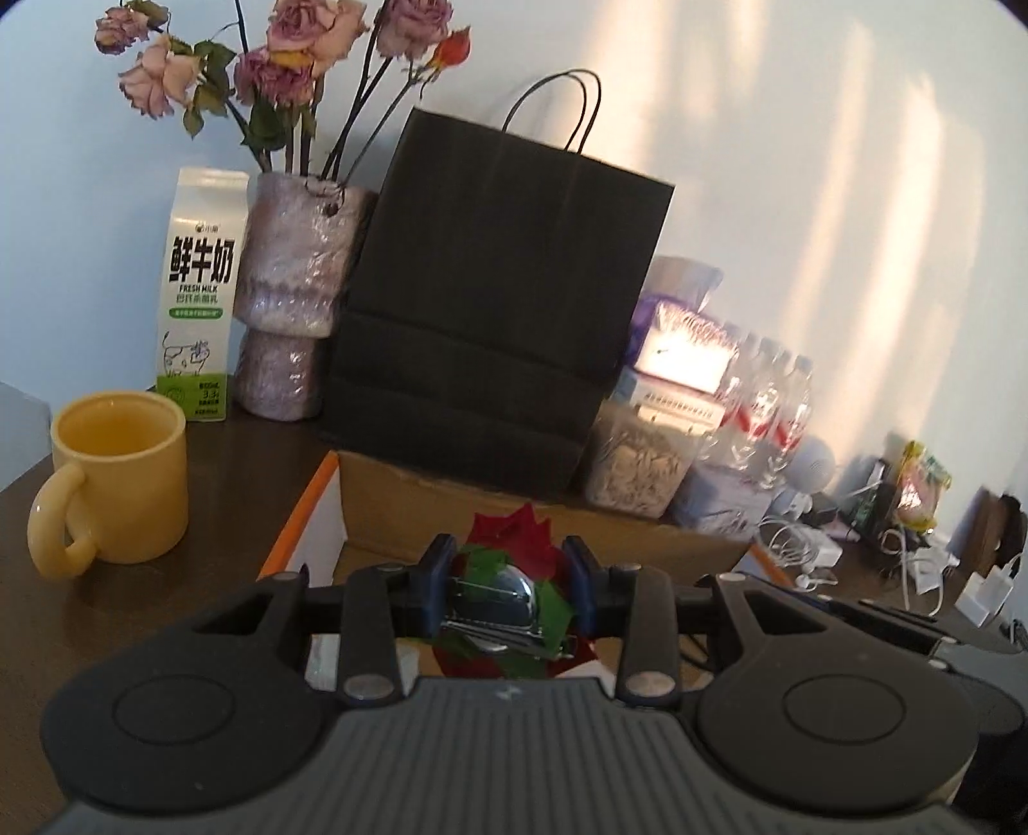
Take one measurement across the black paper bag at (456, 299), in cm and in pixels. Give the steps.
True size: about 26.2 cm
Edge pixels: (352, 269), (625, 349)
Apparent size = sqrt((625 - 352)^2 + (349 - 269)^2) = 284 px
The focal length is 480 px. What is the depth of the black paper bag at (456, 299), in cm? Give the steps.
Distance from the camera = focal length * true size / apparent size = 480 * 26.2 / 284 = 44.3 cm
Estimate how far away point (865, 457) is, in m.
0.65
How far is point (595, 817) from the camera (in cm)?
3.6
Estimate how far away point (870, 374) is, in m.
0.59
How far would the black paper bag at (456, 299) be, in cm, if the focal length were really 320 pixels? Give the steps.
Distance from the camera = focal length * true size / apparent size = 320 * 26.2 / 284 = 29.5 cm
